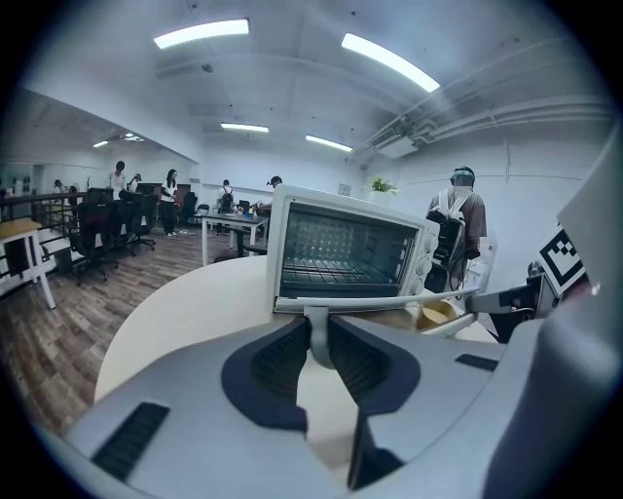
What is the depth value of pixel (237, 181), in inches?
Roughly 158.4 in from the viewpoint.
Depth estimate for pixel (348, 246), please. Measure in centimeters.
Roughly 55.8 cm.
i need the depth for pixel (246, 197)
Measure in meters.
Depth: 4.236 m.
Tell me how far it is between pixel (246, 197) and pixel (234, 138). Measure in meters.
Best guess: 1.898 m.
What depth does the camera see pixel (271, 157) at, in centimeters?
Roughly 400.6 cm from the viewpoint.
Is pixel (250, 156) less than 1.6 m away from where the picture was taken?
no
